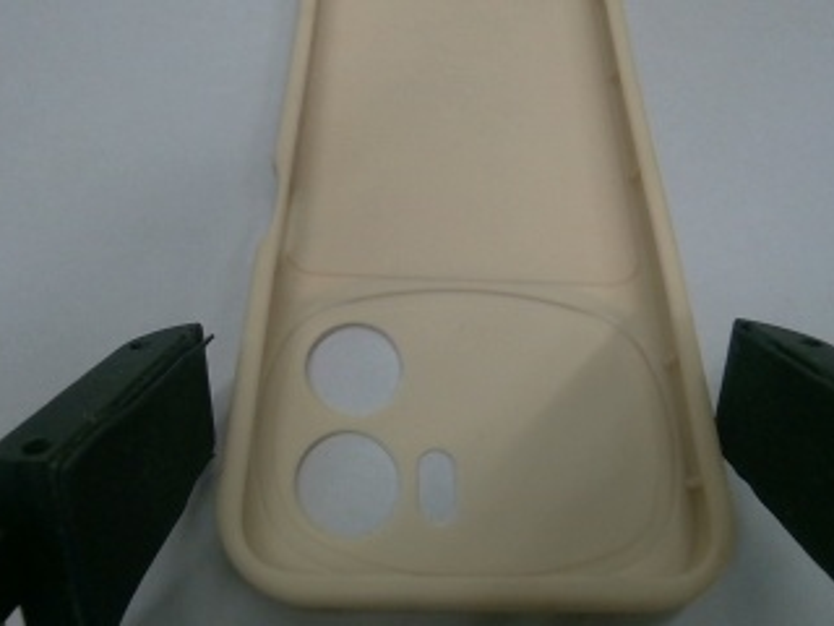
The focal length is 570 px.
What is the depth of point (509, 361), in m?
0.097
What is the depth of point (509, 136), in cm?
12.0
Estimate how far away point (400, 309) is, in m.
0.100
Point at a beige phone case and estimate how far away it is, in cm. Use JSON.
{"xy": [465, 392], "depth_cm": 9.4}
